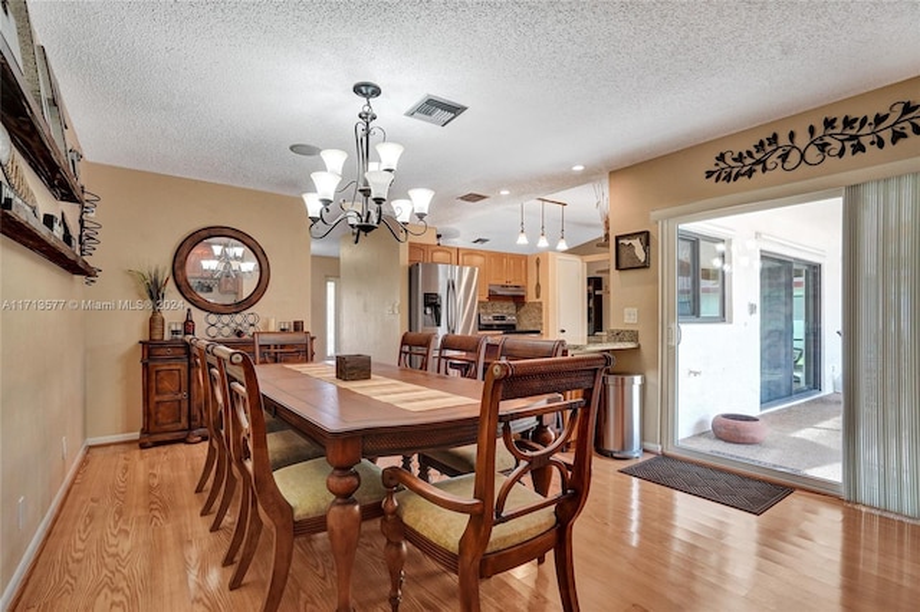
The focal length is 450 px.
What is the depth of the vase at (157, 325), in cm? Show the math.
Edges: (156, 310), (156, 340)
Physical size ≈ 27.1 cm
Size in pixels = 340 - 310 = 30 px
Depth = focal length · physical size / size in pixels = 450 · 27.1 / 30 = 406.5 cm
